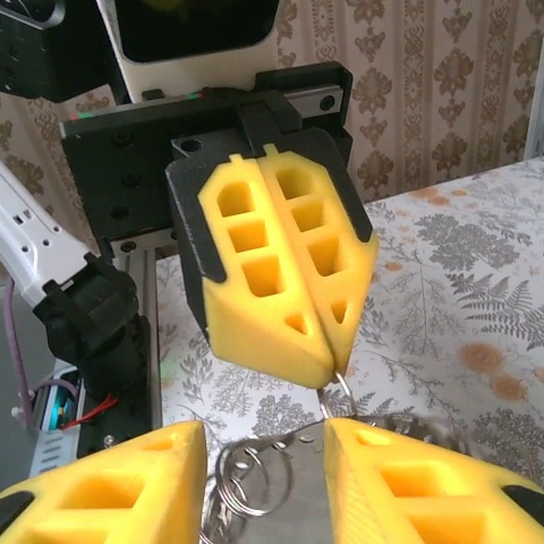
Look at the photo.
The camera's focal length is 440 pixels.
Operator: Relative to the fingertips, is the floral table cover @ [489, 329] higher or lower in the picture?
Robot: Higher
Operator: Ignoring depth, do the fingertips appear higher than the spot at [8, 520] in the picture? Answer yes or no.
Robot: Yes
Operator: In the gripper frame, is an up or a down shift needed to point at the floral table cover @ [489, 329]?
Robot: Down
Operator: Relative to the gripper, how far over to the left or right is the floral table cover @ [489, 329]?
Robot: Right: 0.243 m
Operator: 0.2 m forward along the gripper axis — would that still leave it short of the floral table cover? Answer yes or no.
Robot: Yes
